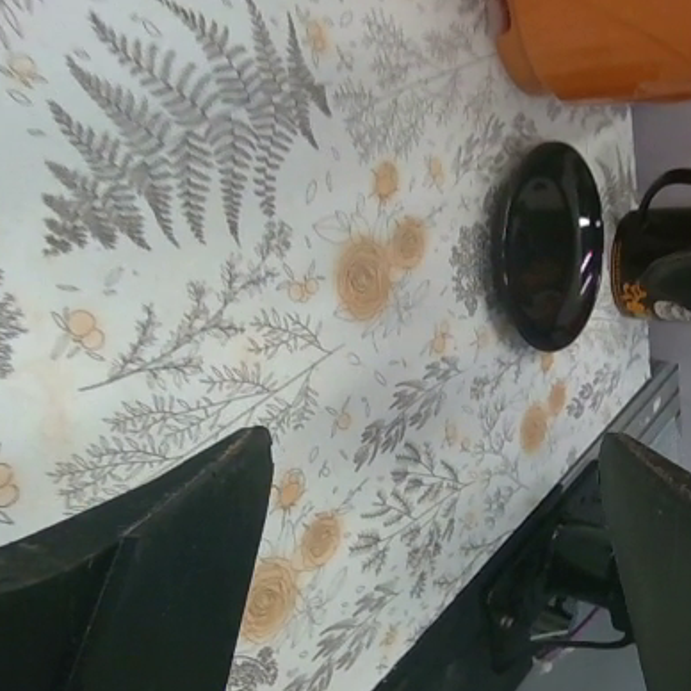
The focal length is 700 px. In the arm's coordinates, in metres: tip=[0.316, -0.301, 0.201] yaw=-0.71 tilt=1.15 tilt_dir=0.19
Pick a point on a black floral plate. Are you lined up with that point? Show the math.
Black floral plate: at (547, 241)
Where the gripper would land, going straight down: (45, 388)
Offset right in the picture ≈ 0.345 m
Offset up in the picture ≈ 0.077 m
Picture right, in the arm's axes = (cos(yaw), sin(yaw)) = (cos(-0.71), sin(-0.71)) = (0.758, -0.652)
Picture up, in the arm's axes = (-sin(yaw), cos(yaw)) = (0.652, 0.758)
Move = offset right * picture right + offset up * picture up = 0.345 * (0.758, -0.652) + 0.077 * (0.652, 0.758) = (0.312, -0.167) m
Goal = tip + move = (0.316, -0.301) + (0.312, -0.167) = (0.628, -0.468) m
Length of the move = sqrt(0.312^2 + (-0.167)^2) = 0.354 m
Lined up (within 0.02 m)? 0.354 >= 0.02, so no
